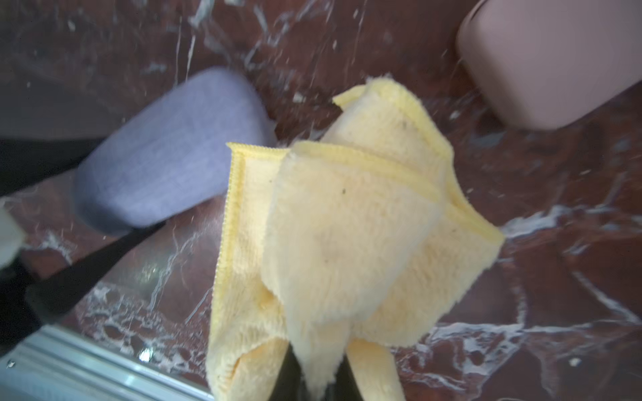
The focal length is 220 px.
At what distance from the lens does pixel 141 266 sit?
0.215 meters

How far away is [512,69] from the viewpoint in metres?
0.106

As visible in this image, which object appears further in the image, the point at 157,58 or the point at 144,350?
the point at 144,350

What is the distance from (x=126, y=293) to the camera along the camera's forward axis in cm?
22.7

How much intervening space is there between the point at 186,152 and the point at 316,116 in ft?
0.274

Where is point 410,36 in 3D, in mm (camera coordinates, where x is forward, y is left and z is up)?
(133, -57, 91)

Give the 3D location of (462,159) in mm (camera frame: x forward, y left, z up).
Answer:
(146, -96, 25)

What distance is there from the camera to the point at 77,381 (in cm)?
27.9

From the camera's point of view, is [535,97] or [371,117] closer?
[371,117]

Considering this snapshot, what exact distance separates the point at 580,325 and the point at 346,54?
9.55 inches

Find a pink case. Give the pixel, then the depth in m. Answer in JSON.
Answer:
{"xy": [549, 59], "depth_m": 0.102}

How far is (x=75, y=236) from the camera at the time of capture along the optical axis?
21.8cm

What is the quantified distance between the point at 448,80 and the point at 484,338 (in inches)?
7.15

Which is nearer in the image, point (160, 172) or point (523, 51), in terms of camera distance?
point (523, 51)

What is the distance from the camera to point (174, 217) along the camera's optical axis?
0.194 m

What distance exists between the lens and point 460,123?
0.462 feet

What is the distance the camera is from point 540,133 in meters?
0.136

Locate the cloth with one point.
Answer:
[346, 225]

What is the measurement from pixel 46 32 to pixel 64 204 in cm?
13.1
